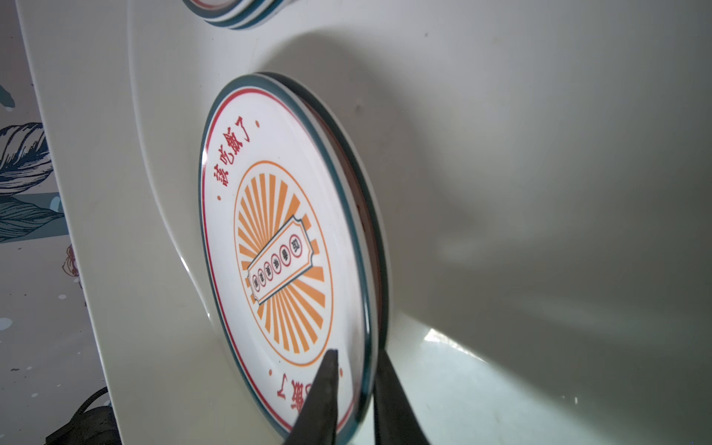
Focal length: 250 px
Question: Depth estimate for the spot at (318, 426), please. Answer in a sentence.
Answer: By my estimate, the spot at (318, 426) is 2.4 in from the camera.

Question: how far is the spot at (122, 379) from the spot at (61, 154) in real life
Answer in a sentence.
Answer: distance from the spot at (61, 154) to the spot at (122, 379) is roughly 5.9 in

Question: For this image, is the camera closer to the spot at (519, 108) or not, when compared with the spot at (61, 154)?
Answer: Yes

